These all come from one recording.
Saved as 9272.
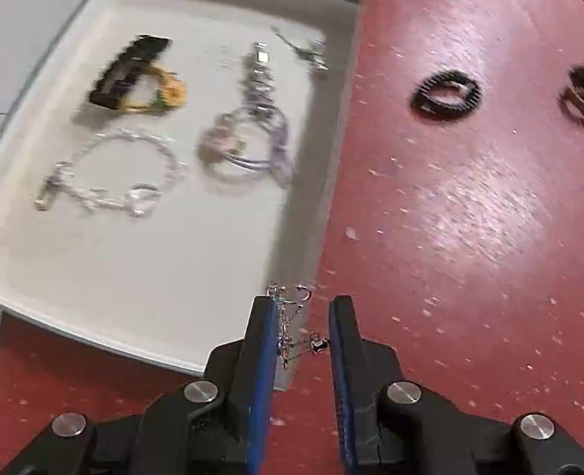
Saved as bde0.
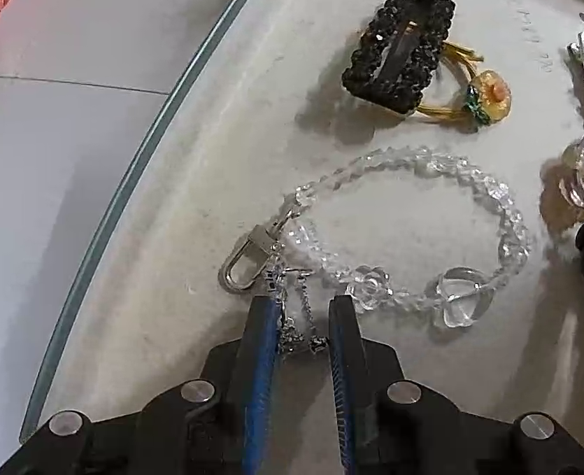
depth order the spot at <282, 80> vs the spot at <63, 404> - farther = spot at <282, 80>
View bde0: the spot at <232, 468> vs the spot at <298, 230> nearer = spot at <232, 468>
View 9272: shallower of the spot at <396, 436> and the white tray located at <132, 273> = spot at <396, 436>
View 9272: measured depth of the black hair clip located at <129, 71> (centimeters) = 26
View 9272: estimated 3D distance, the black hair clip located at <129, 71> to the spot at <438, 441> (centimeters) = 28
